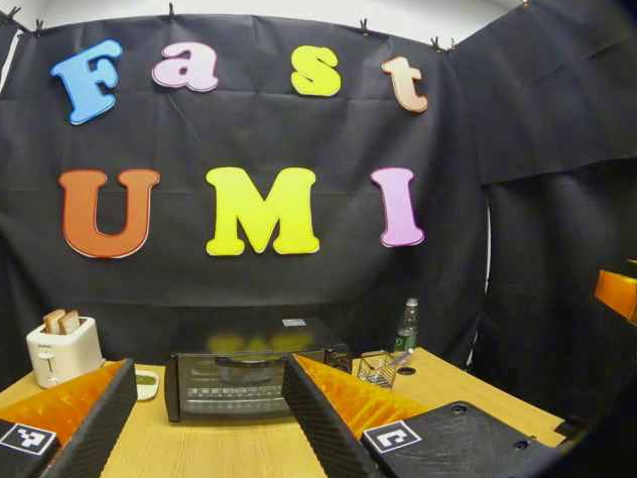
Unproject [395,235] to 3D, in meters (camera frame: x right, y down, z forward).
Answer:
(0.276, -0.011, 1.120)

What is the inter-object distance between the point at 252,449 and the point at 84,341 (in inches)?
18.52

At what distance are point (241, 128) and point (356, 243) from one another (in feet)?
1.889

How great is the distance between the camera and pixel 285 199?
1030mm

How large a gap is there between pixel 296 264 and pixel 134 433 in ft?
2.363

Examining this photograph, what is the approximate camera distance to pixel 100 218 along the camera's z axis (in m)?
0.805

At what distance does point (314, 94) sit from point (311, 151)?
25.5 centimetres

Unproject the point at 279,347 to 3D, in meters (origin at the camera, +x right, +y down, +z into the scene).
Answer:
(-0.061, 0.231, 0.574)

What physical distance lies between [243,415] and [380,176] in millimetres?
937

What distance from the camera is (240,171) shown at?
979 millimetres

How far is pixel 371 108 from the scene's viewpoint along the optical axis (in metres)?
1.132

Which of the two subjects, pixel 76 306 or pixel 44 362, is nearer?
pixel 44 362

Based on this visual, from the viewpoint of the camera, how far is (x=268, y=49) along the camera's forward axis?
100.2cm

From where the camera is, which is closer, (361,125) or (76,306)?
(76,306)

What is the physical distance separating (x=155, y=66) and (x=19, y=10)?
76.9 centimetres

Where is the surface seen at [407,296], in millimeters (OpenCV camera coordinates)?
(340, 238, 1149)

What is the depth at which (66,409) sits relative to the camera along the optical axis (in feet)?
0.235

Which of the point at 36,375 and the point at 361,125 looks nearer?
the point at 36,375

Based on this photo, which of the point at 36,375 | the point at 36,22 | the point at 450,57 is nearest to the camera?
the point at 36,375

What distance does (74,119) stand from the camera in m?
0.748

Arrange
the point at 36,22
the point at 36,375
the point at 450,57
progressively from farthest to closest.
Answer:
the point at 450,57, the point at 36,22, the point at 36,375

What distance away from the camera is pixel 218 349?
53.6 cm

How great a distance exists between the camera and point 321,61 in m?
1.080
